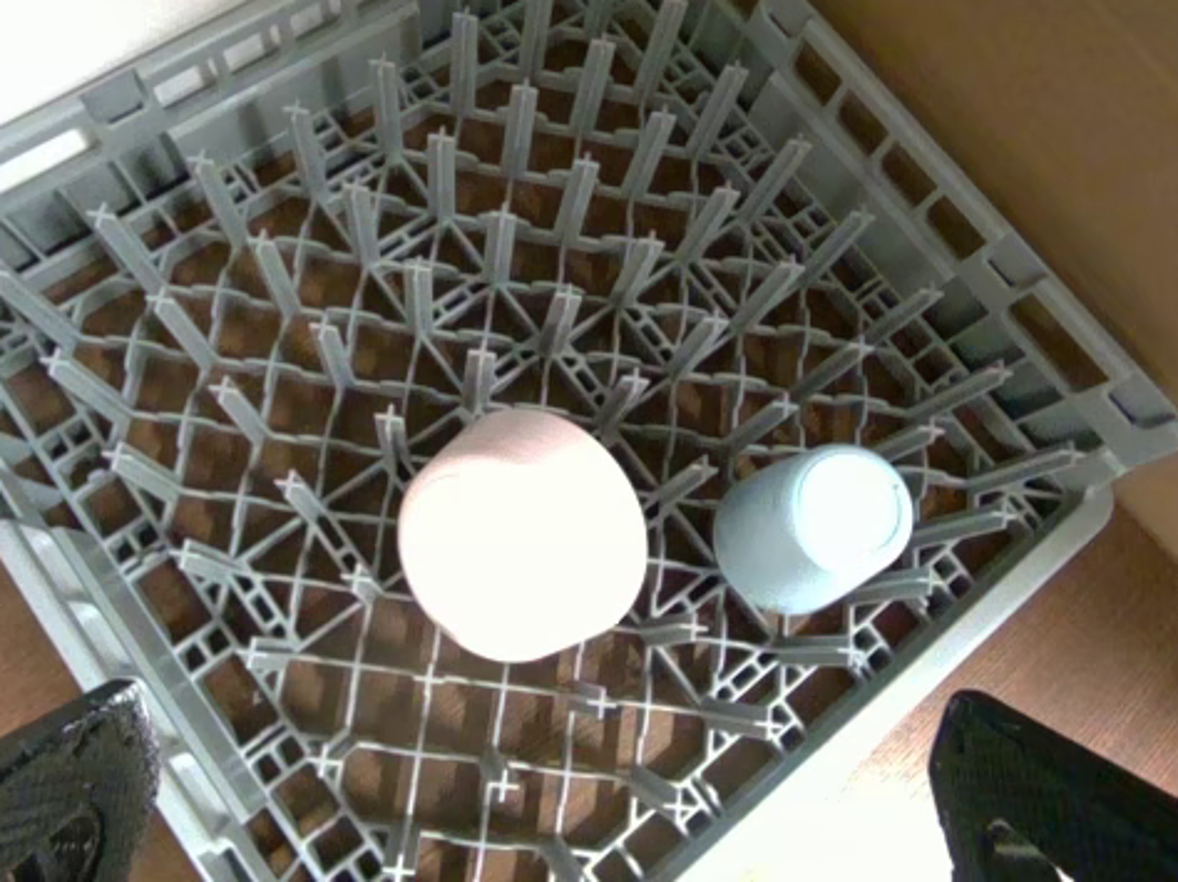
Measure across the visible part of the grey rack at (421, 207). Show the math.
Actual size ≈ 48.9 cm
Edge pixels: (70, 665), (910, 120)
Size in the image = √((910 − 70)² + (665 − 120)²) = 1001 px
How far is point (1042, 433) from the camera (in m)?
0.474
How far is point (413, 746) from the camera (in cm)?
41.8
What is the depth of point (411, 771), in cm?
41.5
